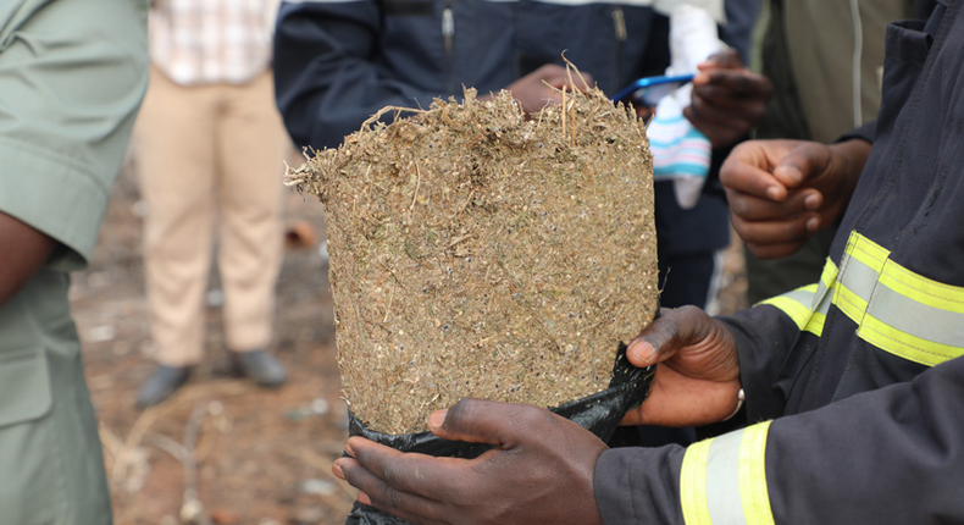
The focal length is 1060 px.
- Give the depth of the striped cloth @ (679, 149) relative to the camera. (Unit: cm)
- 186.8 cm.
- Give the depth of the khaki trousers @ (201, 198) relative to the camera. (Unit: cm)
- 307.1 cm.
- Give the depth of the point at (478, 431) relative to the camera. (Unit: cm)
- 121.4 cm.
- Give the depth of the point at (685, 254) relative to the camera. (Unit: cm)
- 226.1 cm.
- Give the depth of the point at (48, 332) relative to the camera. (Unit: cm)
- 156.3 cm.
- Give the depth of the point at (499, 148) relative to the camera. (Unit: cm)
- 125.5 cm.
